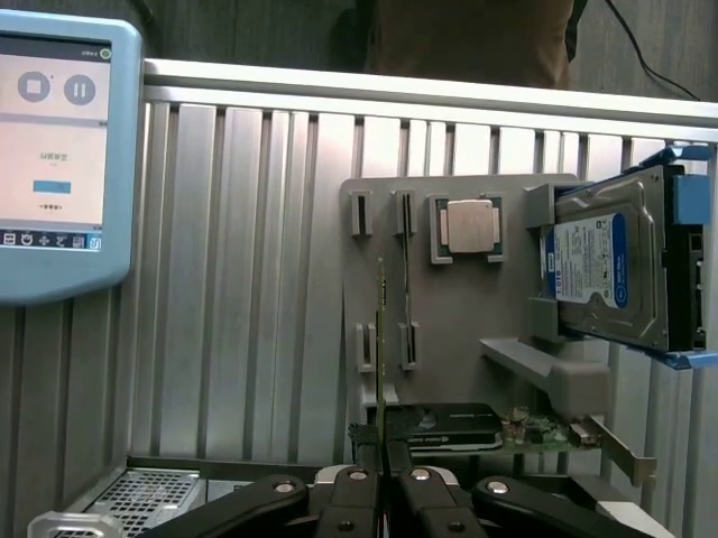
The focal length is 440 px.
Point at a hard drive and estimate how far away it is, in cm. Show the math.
Pixel: (622, 249)
Edges: (622, 342), (627, 173)
Size in the image = sqrt((627 - 622)**2 + (342 - 173)**2) = 169 px
Physical size ~ 10.2 cm
Depth = focal length * physical size / size in the image = 440 * 10.2 / 169 = 26.6 cm
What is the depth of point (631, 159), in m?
0.391
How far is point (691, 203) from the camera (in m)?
0.229
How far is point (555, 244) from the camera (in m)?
0.345
